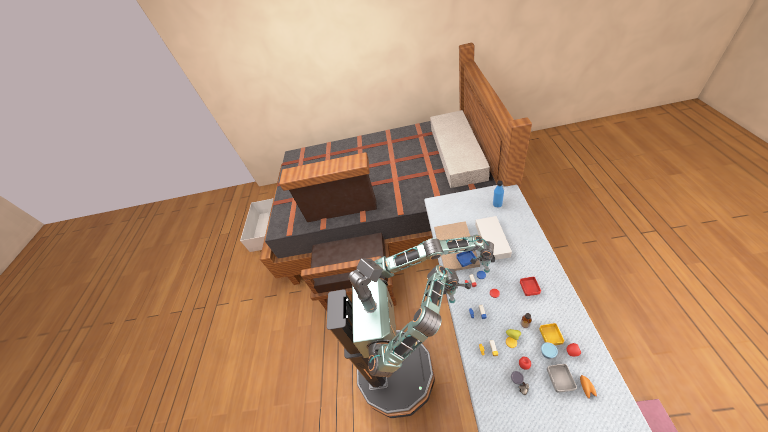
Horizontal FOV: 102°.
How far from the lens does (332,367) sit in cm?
261.6

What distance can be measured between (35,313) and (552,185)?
6.059m

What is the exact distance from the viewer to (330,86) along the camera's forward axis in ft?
11.396

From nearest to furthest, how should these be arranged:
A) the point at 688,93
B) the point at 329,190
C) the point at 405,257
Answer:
the point at 405,257
the point at 329,190
the point at 688,93

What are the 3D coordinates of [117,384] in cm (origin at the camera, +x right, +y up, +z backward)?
(-242.9, -153.6, -287.4)

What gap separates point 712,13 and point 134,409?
21.851 ft

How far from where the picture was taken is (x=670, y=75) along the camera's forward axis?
3.693 m

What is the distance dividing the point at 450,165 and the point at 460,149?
0.226 m

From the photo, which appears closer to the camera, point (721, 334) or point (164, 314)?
point (721, 334)

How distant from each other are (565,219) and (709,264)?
42.90 inches

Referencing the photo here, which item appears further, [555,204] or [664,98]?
[664,98]

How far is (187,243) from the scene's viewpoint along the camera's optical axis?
12.947 feet

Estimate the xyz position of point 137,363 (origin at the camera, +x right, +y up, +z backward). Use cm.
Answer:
(-232.7, -139.2, -297.7)

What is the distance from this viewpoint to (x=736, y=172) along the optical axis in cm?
312.7

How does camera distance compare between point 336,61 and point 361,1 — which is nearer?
point 361,1

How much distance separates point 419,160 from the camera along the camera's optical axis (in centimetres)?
303.7

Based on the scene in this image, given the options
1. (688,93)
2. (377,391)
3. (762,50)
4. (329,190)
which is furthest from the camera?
(688,93)

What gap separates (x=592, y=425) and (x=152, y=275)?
4306 mm

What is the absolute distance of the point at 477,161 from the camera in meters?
2.637

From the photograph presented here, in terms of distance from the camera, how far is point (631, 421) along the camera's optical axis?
134.8cm

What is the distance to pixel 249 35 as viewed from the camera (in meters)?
3.046

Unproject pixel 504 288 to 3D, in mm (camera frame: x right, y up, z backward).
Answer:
(704, -424, -1844)

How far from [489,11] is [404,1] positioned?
0.840 m
